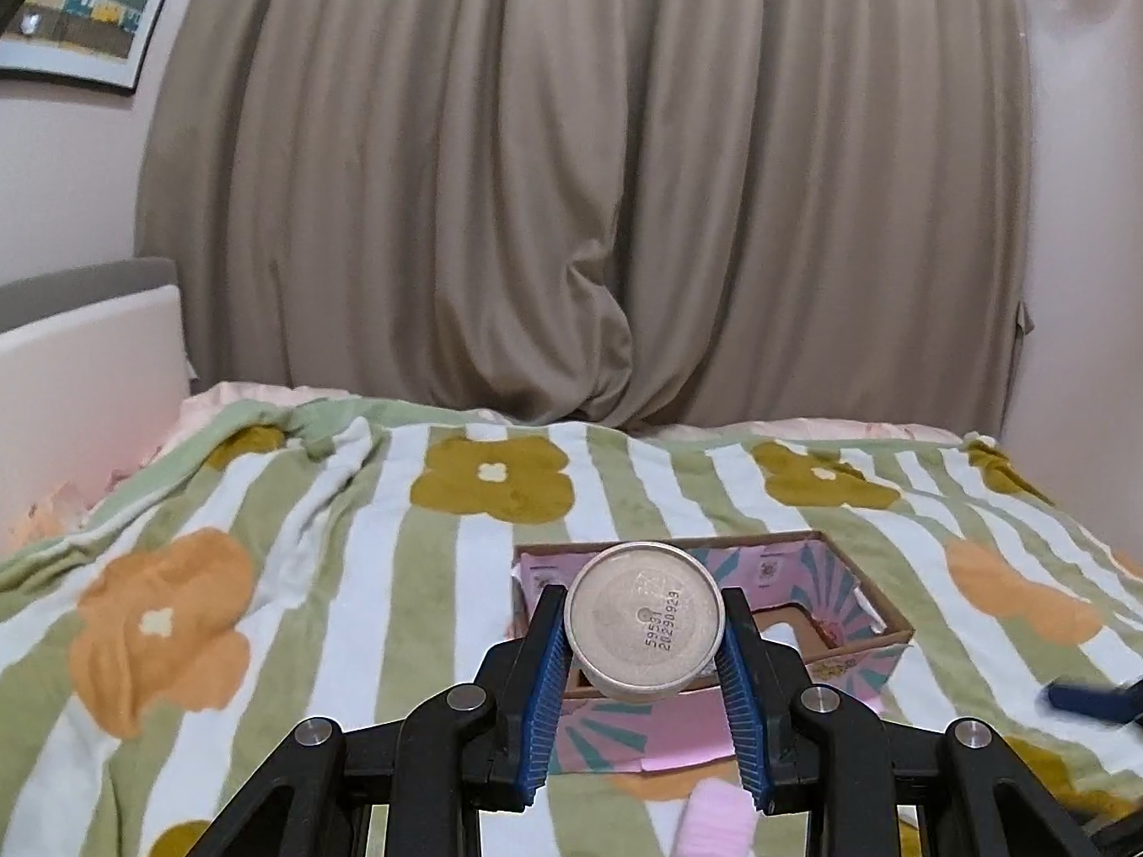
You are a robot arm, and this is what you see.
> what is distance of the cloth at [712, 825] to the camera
The cloth at [712, 825] has a depth from the camera of 310 millimeters.
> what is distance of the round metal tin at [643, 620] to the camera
The round metal tin at [643, 620] has a depth from the camera of 104 millimeters.
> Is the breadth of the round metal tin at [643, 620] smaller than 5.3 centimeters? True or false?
true
